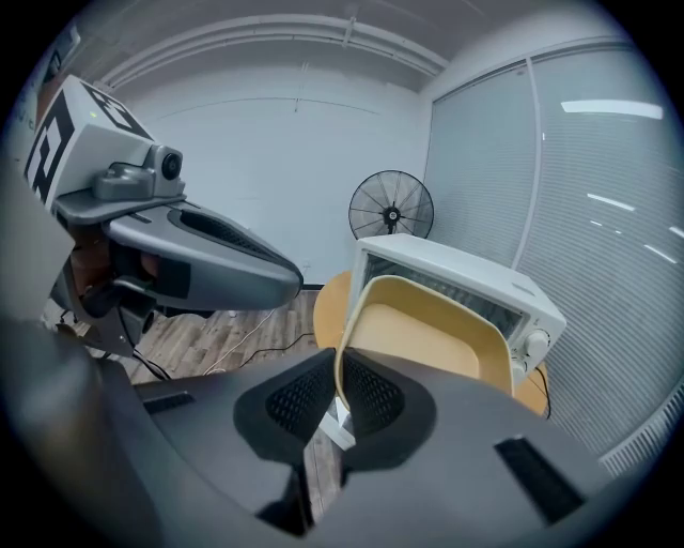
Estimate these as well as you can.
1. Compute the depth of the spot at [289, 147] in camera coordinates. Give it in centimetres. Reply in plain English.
Measured from the camera, the spot at [289, 147] is 133.9 centimetres away.
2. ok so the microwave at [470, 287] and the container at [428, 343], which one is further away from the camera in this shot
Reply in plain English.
Checking the microwave at [470, 287] against the container at [428, 343], the farther from the camera turns out to be the microwave.
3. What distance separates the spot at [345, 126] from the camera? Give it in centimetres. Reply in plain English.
In this image, the depth of the spot at [345, 126] is roughly 133.2 centimetres.
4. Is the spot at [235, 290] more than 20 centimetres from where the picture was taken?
no
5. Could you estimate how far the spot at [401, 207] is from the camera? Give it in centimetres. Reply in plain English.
The spot at [401, 207] is at a depth of 137.6 centimetres.
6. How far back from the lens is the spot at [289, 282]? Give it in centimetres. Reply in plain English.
The camera sees the spot at [289, 282] at a depth of 8.9 centimetres.
